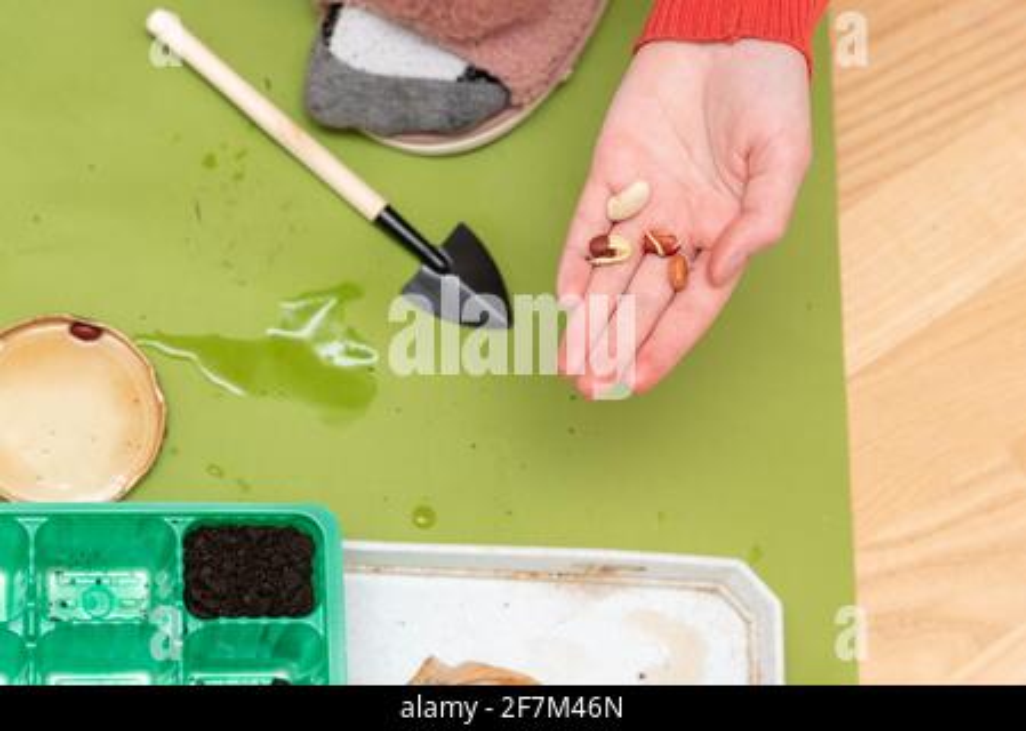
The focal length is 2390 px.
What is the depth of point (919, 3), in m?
1.162
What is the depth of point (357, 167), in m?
1.131
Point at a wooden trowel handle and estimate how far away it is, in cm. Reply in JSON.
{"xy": [266, 115], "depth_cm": 111.7}
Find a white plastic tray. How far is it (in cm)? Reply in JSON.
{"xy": [560, 615], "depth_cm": 109.0}
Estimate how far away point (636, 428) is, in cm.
111.7
